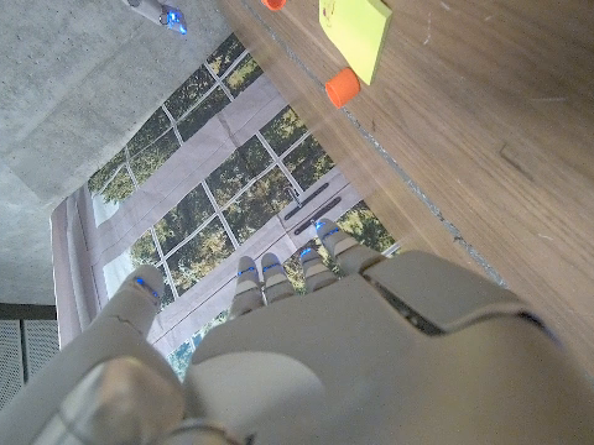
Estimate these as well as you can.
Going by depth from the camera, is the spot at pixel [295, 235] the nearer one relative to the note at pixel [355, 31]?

No.

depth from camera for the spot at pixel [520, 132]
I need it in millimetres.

It's roughly 152 millimetres from the lens.

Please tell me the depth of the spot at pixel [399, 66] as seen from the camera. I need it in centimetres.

The camera is 20.7 centimetres from the spot at pixel [399, 66].

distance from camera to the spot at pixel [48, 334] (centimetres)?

Depth: 124.5 centimetres.

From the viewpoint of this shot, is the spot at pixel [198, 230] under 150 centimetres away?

Yes.

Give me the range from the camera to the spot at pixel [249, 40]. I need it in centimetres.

Depth: 68.4 centimetres.

